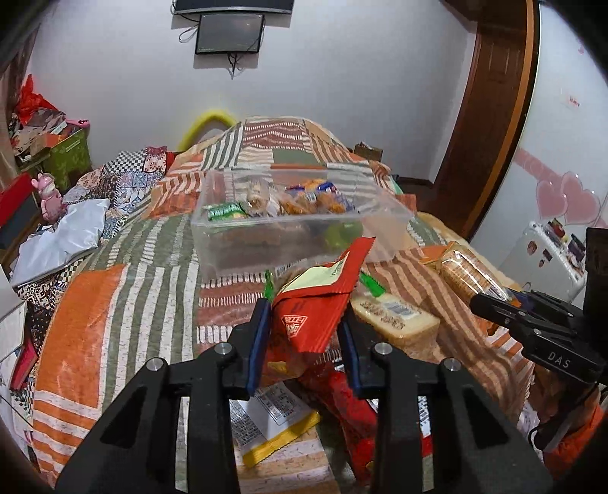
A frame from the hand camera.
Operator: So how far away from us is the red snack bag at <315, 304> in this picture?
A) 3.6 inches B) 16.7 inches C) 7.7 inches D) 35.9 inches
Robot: A
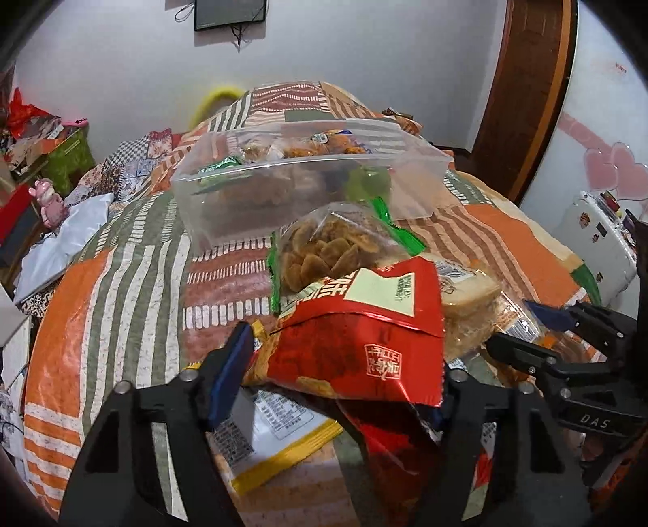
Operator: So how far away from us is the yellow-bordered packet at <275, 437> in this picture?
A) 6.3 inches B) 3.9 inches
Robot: B
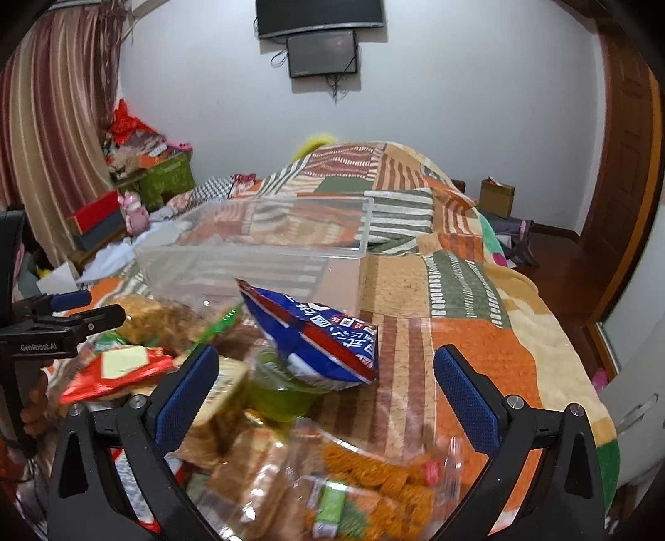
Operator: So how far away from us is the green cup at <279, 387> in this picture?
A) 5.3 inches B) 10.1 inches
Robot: A
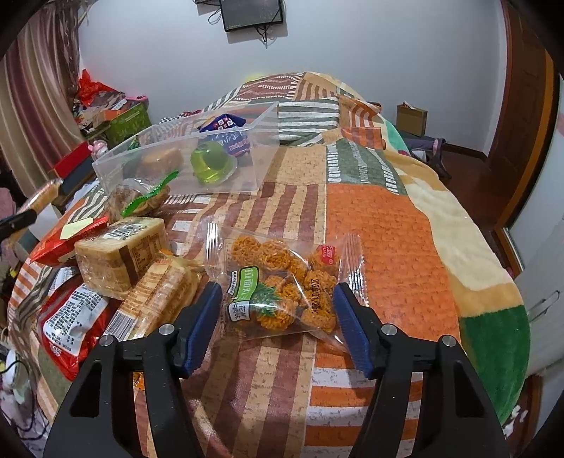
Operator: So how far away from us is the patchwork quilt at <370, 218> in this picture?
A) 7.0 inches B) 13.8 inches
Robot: A
